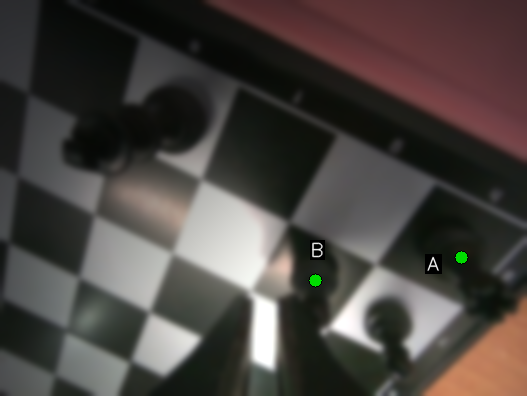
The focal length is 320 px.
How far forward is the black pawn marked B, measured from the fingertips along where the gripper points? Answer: 9 millimeters.
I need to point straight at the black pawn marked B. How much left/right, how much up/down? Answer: 15 millimeters to the right and 5 millimeters up, roughly.
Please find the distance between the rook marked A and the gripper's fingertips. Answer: That's about 56 millimeters.
